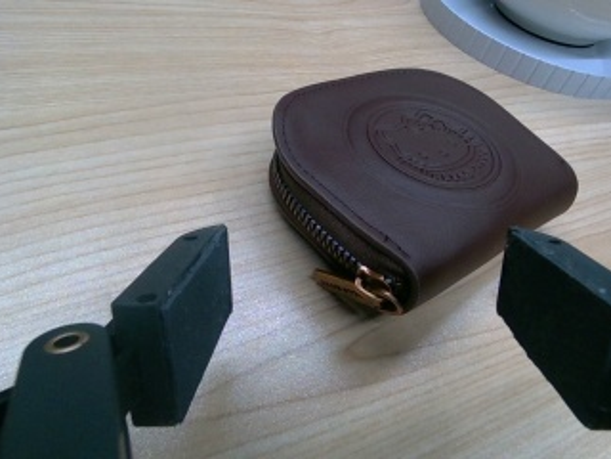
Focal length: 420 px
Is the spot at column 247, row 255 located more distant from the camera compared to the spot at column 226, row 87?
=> no
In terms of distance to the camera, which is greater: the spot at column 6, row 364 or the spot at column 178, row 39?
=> spot at column 178, row 39
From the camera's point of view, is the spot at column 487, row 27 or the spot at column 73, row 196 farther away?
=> spot at column 487, row 27
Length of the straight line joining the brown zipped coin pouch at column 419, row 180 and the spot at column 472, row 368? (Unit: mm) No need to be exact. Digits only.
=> 61
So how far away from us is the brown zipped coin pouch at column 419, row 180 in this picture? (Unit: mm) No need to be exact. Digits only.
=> 131
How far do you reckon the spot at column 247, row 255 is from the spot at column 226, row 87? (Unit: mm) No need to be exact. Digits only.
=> 94
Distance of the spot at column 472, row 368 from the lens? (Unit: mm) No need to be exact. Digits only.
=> 127
